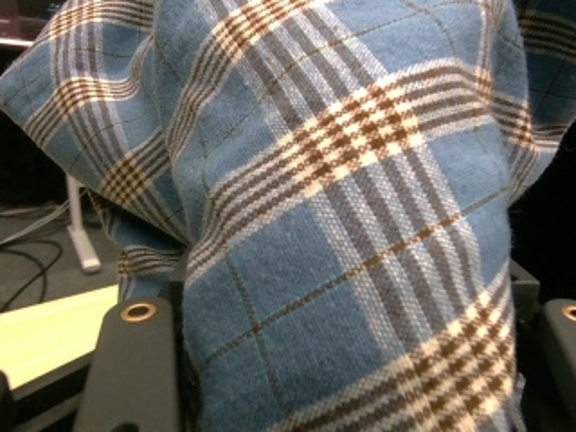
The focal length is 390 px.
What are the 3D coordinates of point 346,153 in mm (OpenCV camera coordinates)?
(9, -10, 61)

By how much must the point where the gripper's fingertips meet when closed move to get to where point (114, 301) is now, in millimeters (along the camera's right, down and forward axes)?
(-225, 97, 369)

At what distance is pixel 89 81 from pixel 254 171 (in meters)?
0.078

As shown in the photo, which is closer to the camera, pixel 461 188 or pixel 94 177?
pixel 461 188

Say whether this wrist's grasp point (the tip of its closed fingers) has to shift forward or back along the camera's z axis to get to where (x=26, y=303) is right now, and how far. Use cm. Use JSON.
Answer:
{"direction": "forward", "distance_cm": 137.8}

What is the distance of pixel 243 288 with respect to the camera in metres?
0.063

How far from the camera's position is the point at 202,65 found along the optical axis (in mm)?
77

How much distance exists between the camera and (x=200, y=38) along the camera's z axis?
0.252ft

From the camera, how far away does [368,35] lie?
68 millimetres

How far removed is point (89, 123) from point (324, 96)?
7.6cm

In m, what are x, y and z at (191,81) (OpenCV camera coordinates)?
(-0.019, -0.027, 0.079)

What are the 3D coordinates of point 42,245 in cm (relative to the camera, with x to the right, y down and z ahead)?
(-115.4, 14.0, 185.8)

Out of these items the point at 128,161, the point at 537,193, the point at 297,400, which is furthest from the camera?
the point at 537,193

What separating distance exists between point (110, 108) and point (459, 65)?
3.51 inches

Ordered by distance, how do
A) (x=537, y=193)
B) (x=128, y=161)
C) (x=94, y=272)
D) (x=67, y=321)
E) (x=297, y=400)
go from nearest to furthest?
1. (x=297, y=400)
2. (x=128, y=161)
3. (x=67, y=321)
4. (x=537, y=193)
5. (x=94, y=272)

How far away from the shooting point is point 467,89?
68mm

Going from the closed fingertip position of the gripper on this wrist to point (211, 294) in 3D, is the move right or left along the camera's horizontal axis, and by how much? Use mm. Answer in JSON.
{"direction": "left", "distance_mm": 26}

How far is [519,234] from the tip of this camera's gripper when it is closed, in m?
1.411

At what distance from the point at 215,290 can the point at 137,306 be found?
0.022 metres

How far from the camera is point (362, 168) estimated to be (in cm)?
6.0

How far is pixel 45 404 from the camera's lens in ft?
0.227

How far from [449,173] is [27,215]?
2.449m

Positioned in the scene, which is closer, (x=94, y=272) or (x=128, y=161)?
(x=128, y=161)

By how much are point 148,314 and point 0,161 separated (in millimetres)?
2355

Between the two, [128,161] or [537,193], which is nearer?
[128,161]

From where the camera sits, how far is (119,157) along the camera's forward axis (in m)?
0.105

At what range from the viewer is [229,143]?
0.071 m
